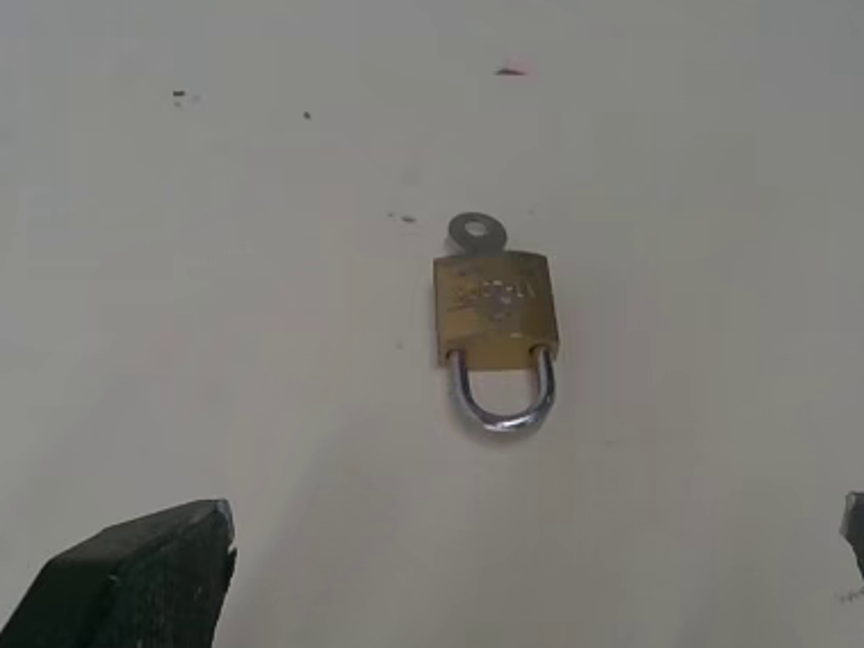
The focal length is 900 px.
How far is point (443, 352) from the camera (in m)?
0.169
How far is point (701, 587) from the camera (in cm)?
14.3
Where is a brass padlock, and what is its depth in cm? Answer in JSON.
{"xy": [493, 290], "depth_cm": 17.3}
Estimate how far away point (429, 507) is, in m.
0.153
